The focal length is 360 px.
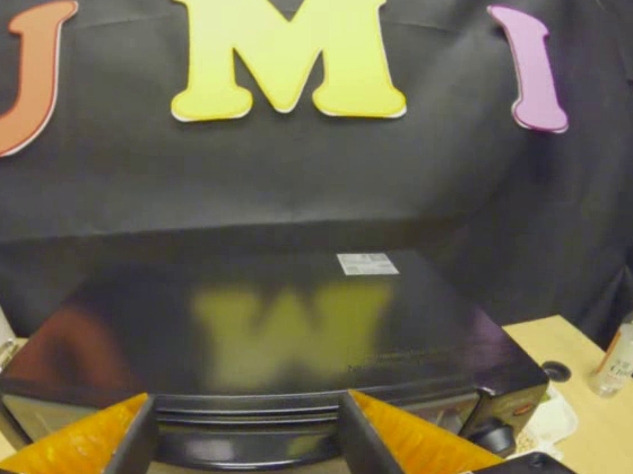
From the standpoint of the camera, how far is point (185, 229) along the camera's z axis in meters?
0.499

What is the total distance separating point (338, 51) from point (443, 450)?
0.572 meters

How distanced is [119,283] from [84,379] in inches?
5.61

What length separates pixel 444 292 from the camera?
0.276 metres

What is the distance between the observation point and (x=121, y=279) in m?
0.291

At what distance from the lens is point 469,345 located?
20.2 cm

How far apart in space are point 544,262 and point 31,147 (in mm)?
986

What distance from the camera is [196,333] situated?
0.693ft

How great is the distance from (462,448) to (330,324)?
0.143m

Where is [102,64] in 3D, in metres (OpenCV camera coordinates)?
(-0.298, -0.306, 0.413)

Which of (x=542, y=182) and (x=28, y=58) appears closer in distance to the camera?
(x=28, y=58)

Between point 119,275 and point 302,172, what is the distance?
1.030 feet

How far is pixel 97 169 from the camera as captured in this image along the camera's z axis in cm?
45.0

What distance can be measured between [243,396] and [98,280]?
8.27 inches

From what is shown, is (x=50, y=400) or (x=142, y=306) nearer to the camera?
(x=50, y=400)

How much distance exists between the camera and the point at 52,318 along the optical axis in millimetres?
209

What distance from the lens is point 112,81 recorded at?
425mm

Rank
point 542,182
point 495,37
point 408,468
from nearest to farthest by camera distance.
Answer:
1. point 408,468
2. point 495,37
3. point 542,182

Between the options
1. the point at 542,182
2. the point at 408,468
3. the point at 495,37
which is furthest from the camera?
the point at 542,182

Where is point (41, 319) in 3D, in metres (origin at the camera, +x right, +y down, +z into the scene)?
(-0.460, 0.158, 0.471)

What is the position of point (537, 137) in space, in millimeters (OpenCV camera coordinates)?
(444, -227, 587)

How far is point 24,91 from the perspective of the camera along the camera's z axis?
381mm
